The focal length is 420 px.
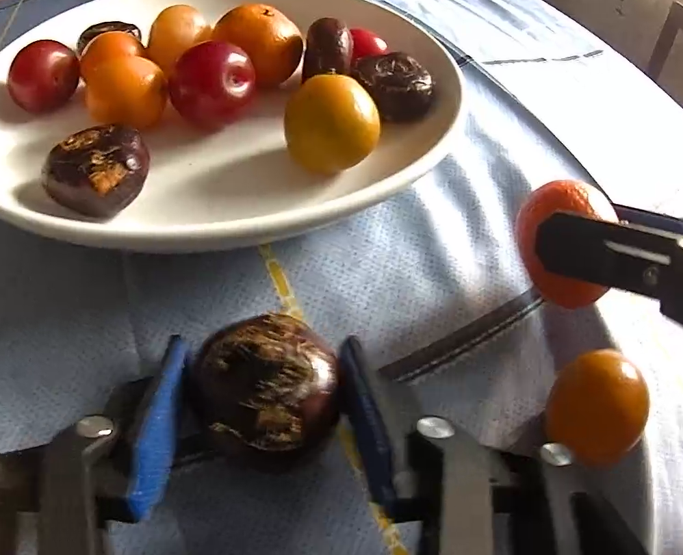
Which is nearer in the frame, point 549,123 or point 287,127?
point 287,127

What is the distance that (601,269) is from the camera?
0.346ft

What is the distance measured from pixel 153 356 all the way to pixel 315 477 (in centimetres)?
6.2

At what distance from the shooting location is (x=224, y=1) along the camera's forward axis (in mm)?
244

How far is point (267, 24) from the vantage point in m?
0.17

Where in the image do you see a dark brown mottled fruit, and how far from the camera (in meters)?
(267, 389), 0.095 meters

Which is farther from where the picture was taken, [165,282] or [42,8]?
[42,8]

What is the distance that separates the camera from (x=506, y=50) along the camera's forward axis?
12.12 inches

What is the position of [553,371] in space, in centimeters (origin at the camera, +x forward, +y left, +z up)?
(14.1, -8.0, -3.5)

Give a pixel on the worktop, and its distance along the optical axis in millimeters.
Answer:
[9, 315], 117 millimeters

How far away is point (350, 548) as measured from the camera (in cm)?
10.0

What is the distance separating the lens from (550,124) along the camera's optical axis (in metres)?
0.24

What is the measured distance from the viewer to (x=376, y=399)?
94mm

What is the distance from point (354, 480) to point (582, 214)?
10.6 centimetres

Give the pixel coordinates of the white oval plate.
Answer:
[201,220]

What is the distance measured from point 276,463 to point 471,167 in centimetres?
16.4

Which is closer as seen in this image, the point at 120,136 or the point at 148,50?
the point at 120,136

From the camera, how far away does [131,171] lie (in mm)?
125

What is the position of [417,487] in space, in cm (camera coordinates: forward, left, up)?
(7.3, -1.6, -4.0)

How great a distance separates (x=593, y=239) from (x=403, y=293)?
69 mm
